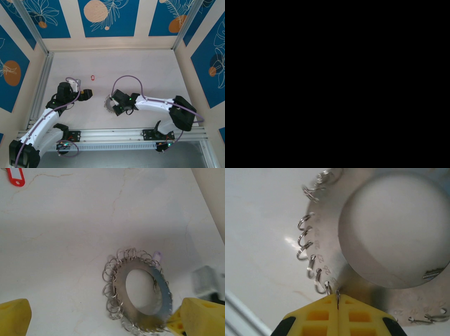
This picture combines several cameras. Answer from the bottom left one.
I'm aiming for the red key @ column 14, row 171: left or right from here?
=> Looks like left.
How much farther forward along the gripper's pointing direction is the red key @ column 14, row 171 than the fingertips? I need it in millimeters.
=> Something like 194 millimeters.
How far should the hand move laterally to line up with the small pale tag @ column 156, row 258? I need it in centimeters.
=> About 12.2 centimeters right, I think.
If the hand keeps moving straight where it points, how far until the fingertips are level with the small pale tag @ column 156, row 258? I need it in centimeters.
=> I'd say 25.7 centimeters.
